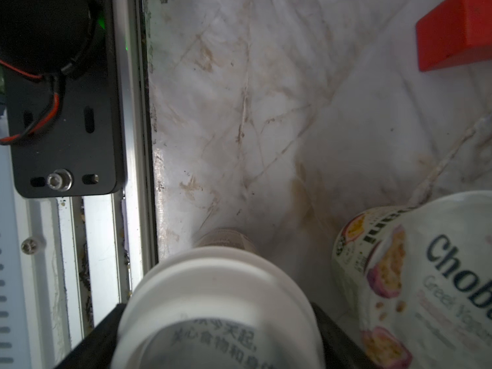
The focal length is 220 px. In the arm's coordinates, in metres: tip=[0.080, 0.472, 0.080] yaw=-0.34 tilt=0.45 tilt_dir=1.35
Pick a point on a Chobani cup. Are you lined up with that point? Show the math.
Chobani cup: at (453, 292)
Spot straight below the gripper: (223, 266)
Gap right in the image ~ 0.100 m
Gap up in the image ~ 0.011 m (measured parallel to the ground, though from here the point appears below the landing spot)
Image right, in the arm's axes = (cos(yaw), sin(yaw)) = (cos(-0.34), sin(-0.34)) = (0.943, -0.333)
Image up, in the arm's axes = (-sin(yaw), cos(yaw)) = (0.333, 0.943)
Move = gap right * image right + gap up * image up = 0.100 * (0.943, -0.333) + 0.011 * (0.333, 0.943) = (0.098, -0.023) m
Goal = tip + move = (0.080, 0.472) + (0.098, -0.023) = (0.178, 0.449) m
Distance to move = sqrt(0.098**2 + (-0.023)**2) = 0.101 m
Lined up (within 0.02 m)? 0.101 >= 0.02, so no
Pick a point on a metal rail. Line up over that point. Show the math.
Metal rail: at (133, 94)
Spot straight below the gripper: (223, 266)
Gap right in the image ~ -0.060 m
Gap up in the image ~ 0.108 m
Image right, in the arm's axes = (cos(yaw), sin(yaw)) = (cos(-0.34), sin(-0.34)) = (0.943, -0.333)
Image up, in the arm's axes = (-sin(yaw), cos(yaw)) = (0.333, 0.943)
Move = gap right * image right + gap up * image up = -0.060 * (0.943, -0.333) + 0.108 * (0.333, 0.943) = (-0.021, 0.122) m
Goal = tip + move = (0.080, 0.472) + (-0.021, 0.122) = (0.059, 0.594) m
Distance to move = sqrt((-0.021)**2 + 0.122**2) = 0.124 m
Already lined up (within 0.02 m)? 0.124 >= 0.02, so no
